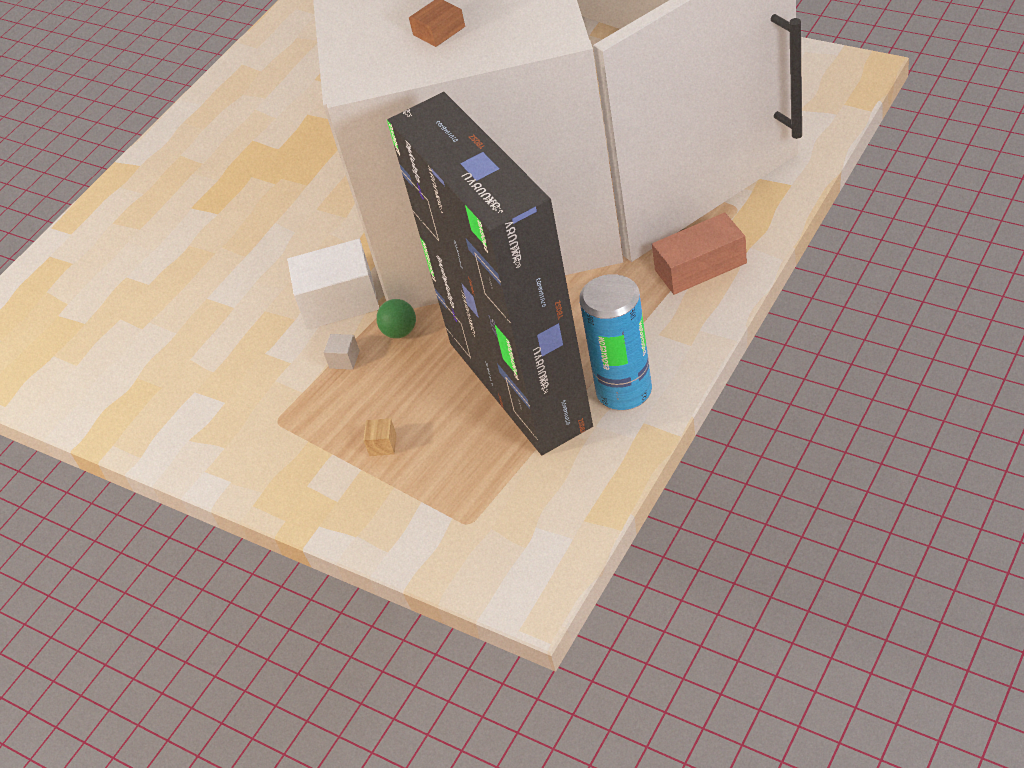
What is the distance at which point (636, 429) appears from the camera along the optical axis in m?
1.338

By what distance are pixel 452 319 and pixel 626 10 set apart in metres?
0.534

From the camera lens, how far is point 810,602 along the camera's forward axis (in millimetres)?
1946

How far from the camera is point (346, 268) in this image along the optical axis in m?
1.467

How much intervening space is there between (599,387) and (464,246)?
21.2 centimetres

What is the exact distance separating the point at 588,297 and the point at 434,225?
0.487ft

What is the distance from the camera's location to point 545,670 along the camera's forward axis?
194.3 centimetres

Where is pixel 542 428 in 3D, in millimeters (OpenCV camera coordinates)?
(27, 40, 1309)

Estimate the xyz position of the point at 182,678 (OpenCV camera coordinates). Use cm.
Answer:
(-46.0, 41.1, 202.6)

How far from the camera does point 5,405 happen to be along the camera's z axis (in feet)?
4.891

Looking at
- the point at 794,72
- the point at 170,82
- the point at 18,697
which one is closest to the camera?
the point at 794,72

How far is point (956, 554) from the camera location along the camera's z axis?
195.9 centimetres

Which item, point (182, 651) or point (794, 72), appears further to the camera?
point (182, 651)

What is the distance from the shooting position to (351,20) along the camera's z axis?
1376mm

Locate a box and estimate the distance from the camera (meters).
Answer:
[495,269], 1.161 meters

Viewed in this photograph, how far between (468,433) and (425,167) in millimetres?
283

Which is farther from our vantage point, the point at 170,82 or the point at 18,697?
the point at 170,82

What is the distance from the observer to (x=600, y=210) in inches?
56.17
